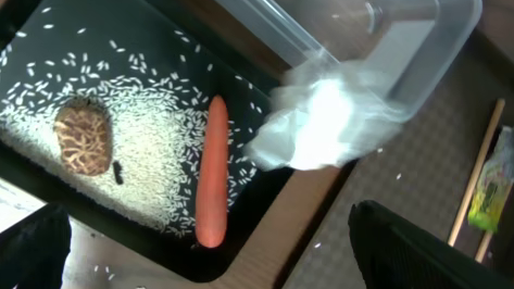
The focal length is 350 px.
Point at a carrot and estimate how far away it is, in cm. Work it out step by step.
Location: (212, 191)
Edge pixels: (210, 247), (213, 99)
Size in the image = √((213 − 210)² + (247 − 99)²) = 148 px
Physical size ≈ 13.6 cm
Distance = focal length × physical size ÷ size in the image = 350 × 13.6 ÷ 148 = 32.2 cm
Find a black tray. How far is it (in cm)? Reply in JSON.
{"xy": [200, 263], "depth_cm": 33.3}
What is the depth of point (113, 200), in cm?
31.8
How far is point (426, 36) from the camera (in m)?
0.315
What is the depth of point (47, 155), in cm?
30.0
